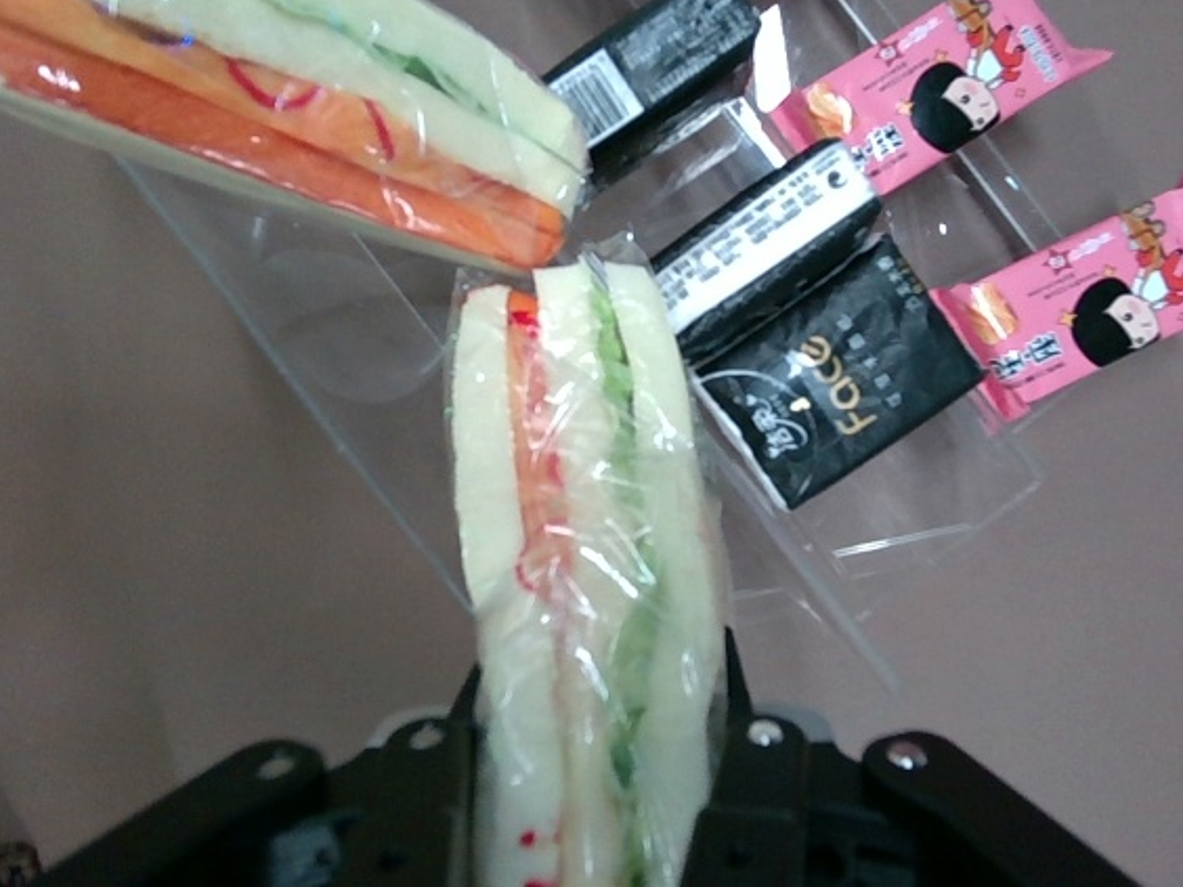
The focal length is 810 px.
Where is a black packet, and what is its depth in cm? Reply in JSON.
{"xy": [863, 361], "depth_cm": 23.6}
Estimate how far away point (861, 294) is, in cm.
23.5
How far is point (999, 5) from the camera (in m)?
0.288
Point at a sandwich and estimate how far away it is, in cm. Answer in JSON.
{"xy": [173, 28], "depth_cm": 13.8}
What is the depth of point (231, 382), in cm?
36.0
